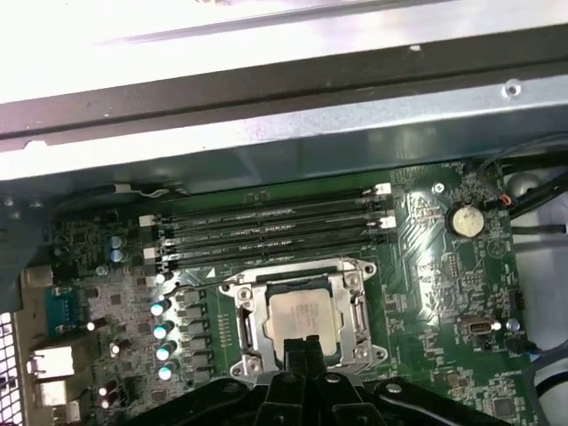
distance pixel column 165, row 257 and the cpu cover located at column 256, row 311
Report lengths in millimetres. 68 mm.
Please report the distance between the lens and the cpu cover located at column 256, row 311. Report lengths in millimetres. 222 mm.
I want to know how far pixel column 141, row 147 is from the camera. Report lengths in millimetres. 84 mm.
Can you tell how far pixel column 65, row 286 is from the camera? Report lengths in millimetres. 232 mm.
